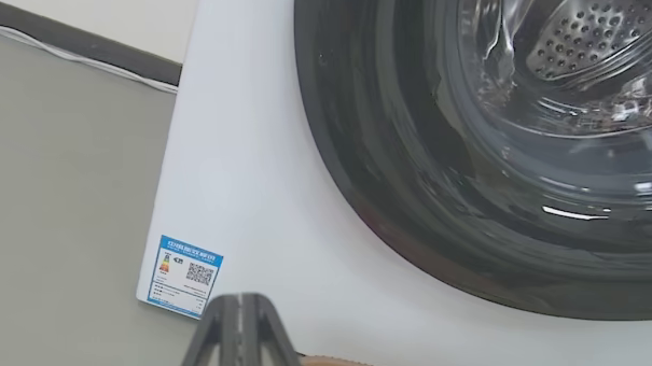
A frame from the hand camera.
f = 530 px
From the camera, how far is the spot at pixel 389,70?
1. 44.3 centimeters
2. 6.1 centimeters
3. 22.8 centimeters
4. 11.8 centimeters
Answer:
1
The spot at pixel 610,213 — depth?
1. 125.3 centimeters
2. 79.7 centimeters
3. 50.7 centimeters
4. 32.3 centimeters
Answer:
3
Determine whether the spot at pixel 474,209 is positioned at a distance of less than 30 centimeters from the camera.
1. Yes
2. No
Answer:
2
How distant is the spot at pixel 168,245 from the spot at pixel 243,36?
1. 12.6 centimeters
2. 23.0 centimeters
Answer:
2
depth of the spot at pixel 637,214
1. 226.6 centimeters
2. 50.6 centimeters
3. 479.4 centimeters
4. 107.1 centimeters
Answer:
2
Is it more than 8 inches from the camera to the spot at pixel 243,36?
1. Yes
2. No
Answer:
1
